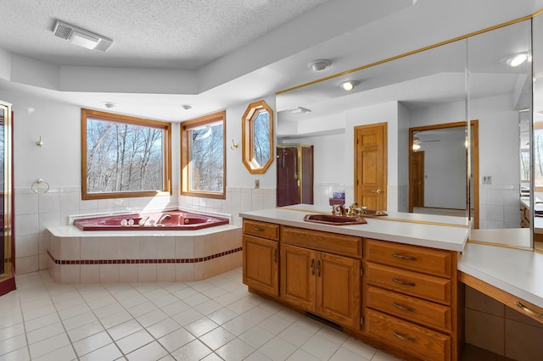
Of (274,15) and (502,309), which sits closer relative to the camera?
(502,309)

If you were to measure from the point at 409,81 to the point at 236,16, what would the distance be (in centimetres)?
142

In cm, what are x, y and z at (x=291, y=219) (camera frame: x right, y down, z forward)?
(17, 32, 224)

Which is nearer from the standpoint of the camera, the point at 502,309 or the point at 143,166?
the point at 502,309

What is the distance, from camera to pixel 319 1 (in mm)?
1806

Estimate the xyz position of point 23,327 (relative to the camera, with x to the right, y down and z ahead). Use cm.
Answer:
(-183, 108, 196)

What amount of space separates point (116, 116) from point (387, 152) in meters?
3.65

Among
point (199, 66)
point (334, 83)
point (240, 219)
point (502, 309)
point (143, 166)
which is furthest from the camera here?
point (143, 166)

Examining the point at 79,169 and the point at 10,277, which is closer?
the point at 10,277

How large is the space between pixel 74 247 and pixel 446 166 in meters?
3.51

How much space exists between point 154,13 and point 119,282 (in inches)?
101

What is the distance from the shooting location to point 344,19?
1.72 metres

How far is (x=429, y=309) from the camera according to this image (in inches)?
58.1

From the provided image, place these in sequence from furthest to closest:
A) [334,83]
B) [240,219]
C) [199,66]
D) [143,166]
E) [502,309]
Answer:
1. [143,166]
2. [240,219]
3. [199,66]
4. [334,83]
5. [502,309]

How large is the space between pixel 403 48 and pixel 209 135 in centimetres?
295

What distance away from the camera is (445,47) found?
6.27 feet

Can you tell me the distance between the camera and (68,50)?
2494 mm

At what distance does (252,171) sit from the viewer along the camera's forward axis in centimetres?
333

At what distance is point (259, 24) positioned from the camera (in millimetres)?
2094

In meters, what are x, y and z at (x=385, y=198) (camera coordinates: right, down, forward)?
(0.93, 0.15, 2.17)

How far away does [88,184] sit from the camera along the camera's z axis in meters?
3.65

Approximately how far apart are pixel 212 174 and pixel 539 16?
12.1 ft

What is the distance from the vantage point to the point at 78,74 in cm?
286
